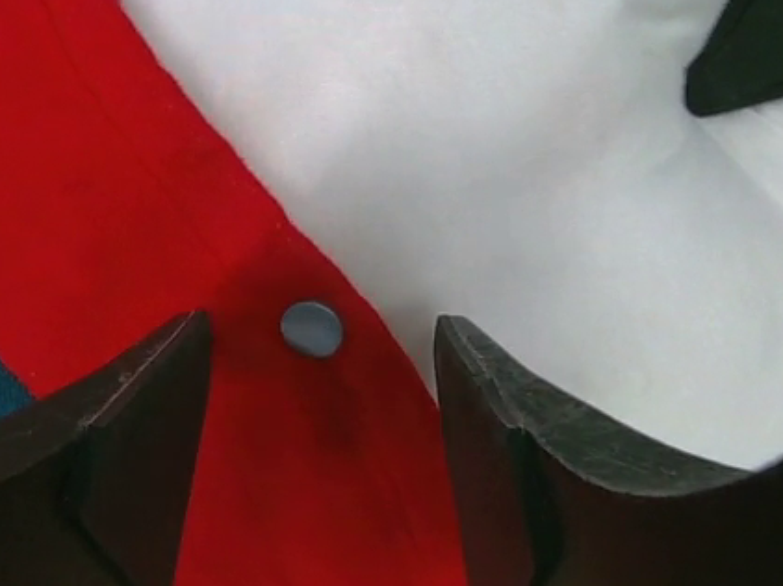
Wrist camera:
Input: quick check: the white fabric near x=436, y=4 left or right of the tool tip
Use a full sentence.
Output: Measured against the claw, the white fabric near x=436, y=4 lies right.
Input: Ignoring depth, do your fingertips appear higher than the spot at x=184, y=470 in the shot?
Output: Yes.
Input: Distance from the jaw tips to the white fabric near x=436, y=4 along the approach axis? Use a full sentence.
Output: The forward distance from the fingertips along the approach axis to the white fabric near x=436, y=4 is 64 millimetres.
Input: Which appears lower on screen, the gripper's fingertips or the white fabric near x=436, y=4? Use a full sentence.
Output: The gripper's fingertips are lower in the photo.
